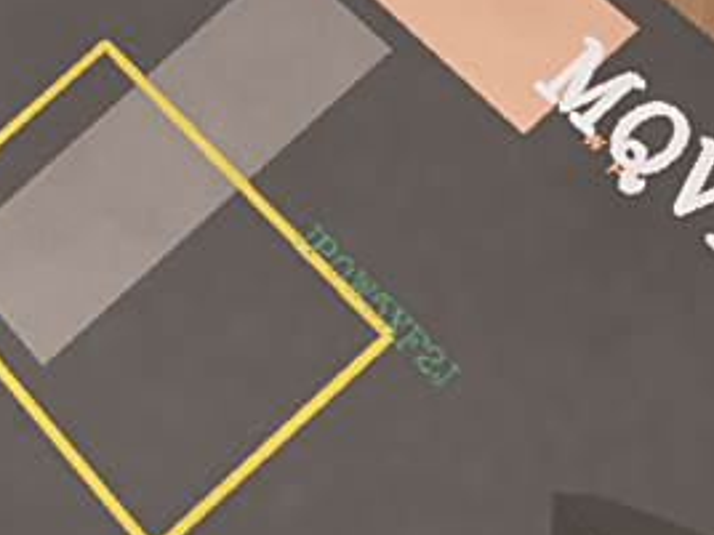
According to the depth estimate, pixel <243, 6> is 0.193 metres from the camera.
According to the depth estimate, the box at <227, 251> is 0.184 metres from the camera.
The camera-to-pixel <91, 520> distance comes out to 0.174 metres.
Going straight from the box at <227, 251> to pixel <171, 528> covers 0.046 metres.
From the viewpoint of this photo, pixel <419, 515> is 0.175 metres away.
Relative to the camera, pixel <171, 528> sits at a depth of 0.174 metres.
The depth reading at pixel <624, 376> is 0.179 metres.
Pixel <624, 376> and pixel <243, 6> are 0.088 metres apart.
